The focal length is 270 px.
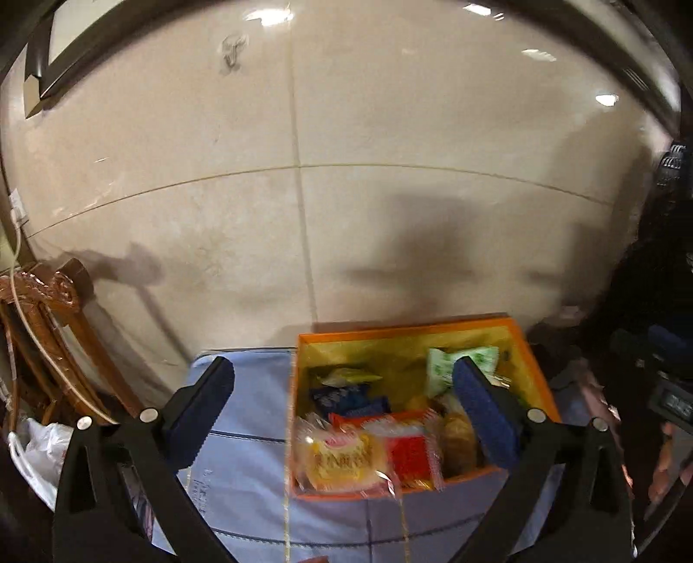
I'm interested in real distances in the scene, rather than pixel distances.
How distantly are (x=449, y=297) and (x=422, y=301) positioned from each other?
0.142ft

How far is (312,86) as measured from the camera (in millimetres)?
210

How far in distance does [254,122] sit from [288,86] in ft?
0.17

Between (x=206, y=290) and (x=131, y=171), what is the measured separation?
0.21m

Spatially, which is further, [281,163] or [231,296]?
[231,296]

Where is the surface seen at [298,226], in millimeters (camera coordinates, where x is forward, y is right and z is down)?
(305, -52, -72)

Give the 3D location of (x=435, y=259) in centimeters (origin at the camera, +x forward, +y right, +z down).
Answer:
(33.3, 12.2, -3.6)

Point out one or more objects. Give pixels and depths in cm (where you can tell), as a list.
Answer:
- red packet (411, 454)
- table (246, 433): 31.4 cm
- clear-wrapped yellow pastry (342, 459)
- white plastic bag (38, 454)
- dark blue packet (342, 398): 32.5 cm
- orange box (536, 369): 28.5 cm

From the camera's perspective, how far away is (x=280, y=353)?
0.42 m

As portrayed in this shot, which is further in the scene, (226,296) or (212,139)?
(226,296)

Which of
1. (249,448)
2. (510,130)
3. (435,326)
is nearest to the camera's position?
(510,130)

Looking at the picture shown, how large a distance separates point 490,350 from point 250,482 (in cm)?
37.1

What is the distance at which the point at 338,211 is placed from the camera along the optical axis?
29.5 centimetres

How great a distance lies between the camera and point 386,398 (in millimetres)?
330

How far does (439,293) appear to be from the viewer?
0.37 m

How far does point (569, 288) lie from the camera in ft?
1.19

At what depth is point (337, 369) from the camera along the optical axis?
0.38 metres

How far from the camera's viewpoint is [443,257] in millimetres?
331
